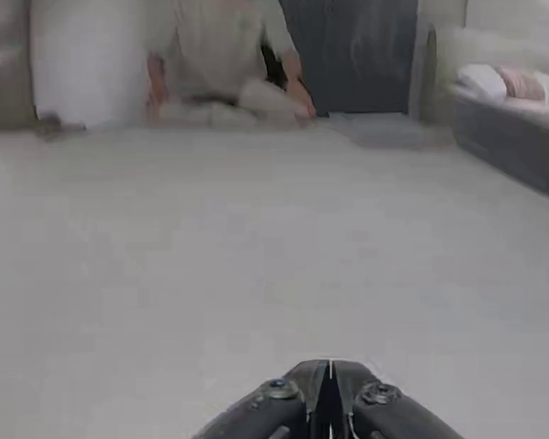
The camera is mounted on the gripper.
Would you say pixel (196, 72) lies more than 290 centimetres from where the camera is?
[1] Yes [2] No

[2] No

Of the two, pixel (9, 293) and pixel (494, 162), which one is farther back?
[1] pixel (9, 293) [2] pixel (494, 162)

[2] pixel (494, 162)

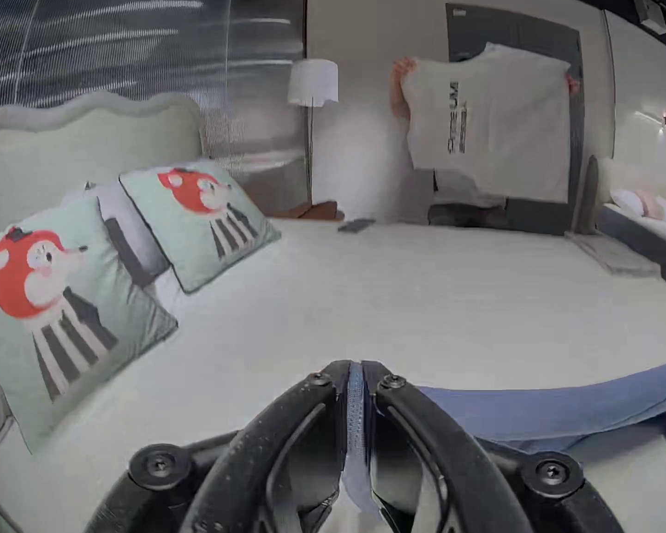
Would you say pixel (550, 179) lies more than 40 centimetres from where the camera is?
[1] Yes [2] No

[1] Yes

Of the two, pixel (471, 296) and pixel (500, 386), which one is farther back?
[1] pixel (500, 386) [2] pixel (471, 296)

[2] pixel (471, 296)

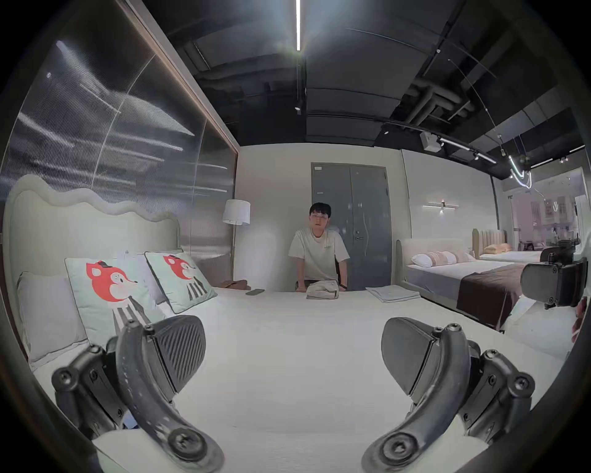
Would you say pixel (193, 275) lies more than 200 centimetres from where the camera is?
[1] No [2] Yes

[1] No

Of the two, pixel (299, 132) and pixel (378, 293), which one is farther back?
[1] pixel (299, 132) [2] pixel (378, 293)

[1] pixel (299, 132)

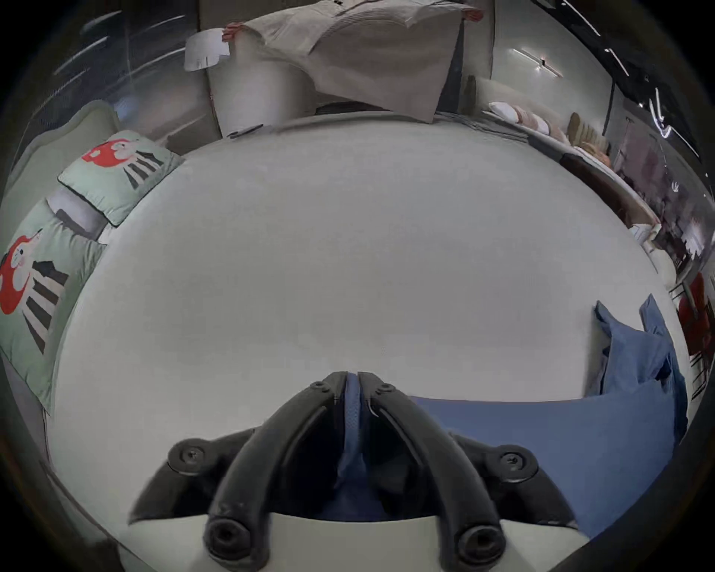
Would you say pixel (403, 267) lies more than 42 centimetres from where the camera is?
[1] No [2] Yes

[1] No

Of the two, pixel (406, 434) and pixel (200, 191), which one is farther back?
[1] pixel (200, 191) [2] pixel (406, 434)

[1] pixel (200, 191)

